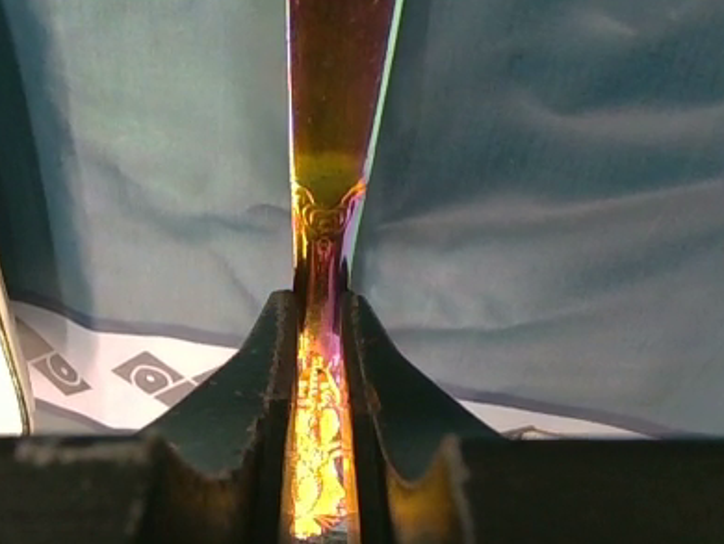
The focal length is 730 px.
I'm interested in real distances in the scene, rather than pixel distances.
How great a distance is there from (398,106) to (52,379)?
0.143 metres

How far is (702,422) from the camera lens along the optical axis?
0.193 metres

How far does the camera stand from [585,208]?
0.150m

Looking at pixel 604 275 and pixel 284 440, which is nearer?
pixel 284 440

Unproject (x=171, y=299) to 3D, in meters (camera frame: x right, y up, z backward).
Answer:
(-0.049, -0.007, -0.187)

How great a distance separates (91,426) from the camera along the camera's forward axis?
0.232 m

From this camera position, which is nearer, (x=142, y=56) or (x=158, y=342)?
(x=142, y=56)

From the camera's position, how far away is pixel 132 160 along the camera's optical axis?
0.515 feet

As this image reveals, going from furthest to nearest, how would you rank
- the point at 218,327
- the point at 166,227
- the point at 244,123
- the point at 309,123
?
the point at 218,327
the point at 166,227
the point at 244,123
the point at 309,123

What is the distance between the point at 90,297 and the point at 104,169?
0.045m

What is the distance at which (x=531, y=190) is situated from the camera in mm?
149

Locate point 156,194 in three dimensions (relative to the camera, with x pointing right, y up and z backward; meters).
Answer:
(-0.047, 0.018, -0.163)

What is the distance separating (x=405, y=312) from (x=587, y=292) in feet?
0.139

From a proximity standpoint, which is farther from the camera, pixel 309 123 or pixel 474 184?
pixel 474 184

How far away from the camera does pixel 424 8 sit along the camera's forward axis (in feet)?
0.409

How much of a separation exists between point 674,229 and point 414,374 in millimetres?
78

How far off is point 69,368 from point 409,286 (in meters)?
0.108

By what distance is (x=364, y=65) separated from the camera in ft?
0.382

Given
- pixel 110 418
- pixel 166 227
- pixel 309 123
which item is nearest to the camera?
pixel 309 123

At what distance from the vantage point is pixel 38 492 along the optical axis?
33 mm

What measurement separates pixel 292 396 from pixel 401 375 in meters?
0.017

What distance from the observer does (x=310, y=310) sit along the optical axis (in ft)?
0.465

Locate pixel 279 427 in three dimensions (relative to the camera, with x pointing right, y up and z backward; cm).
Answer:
(-1.0, -1.8, -8.7)
